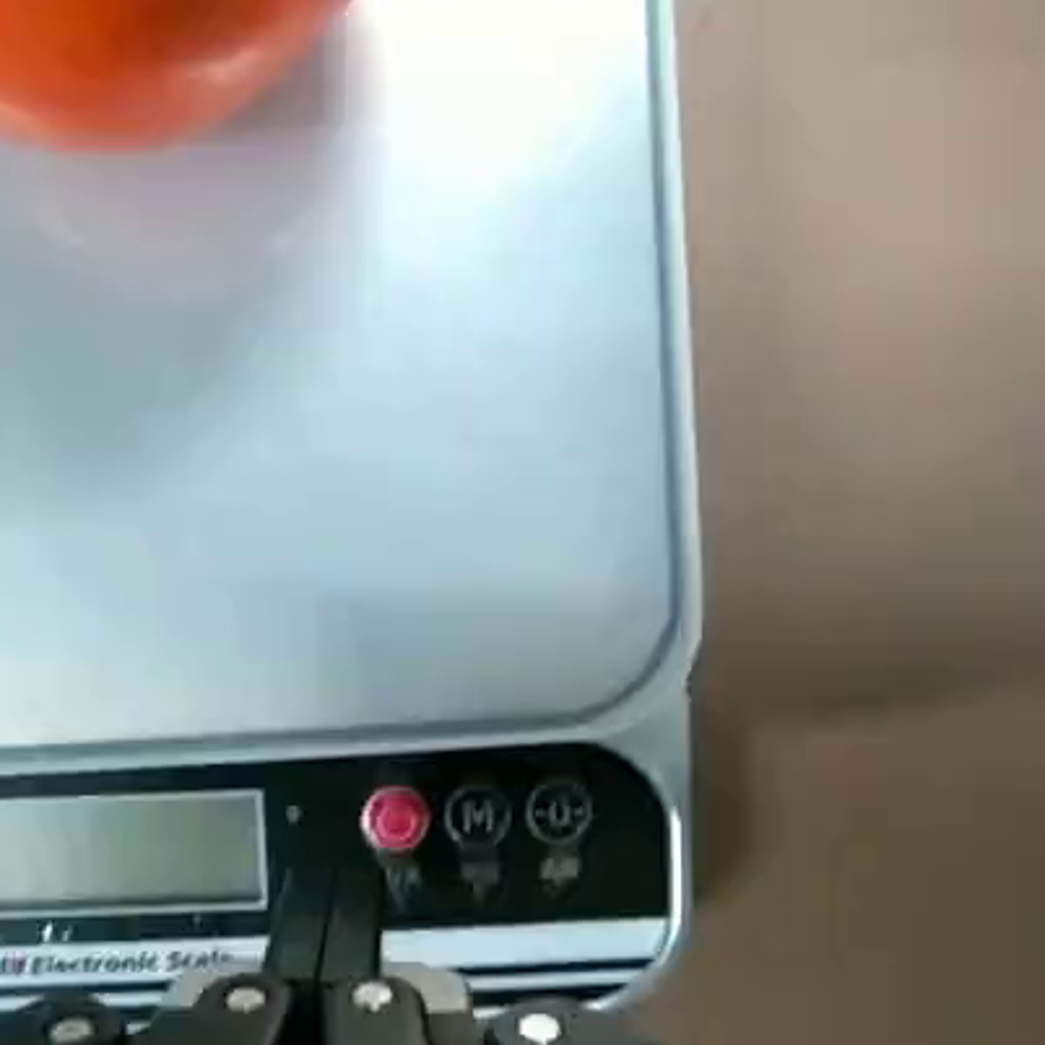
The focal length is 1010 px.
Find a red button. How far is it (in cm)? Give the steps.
Pixel: (396, 822)
Endpoints: (362, 820), (430, 820)
Span in pixels = 430 - 362 = 68 px
Real span ≈ 1.2 cm
Depth = focal length × real span / span in pixels = 1010 × 1.2 / 68 = 17.8 cm
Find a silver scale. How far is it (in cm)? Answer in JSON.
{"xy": [235, 474], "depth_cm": 16.5}
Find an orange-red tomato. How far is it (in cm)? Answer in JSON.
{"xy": [81, 32], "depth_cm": 10.8}
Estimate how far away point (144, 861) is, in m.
0.182
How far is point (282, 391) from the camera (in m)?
0.164
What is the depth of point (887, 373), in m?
0.199
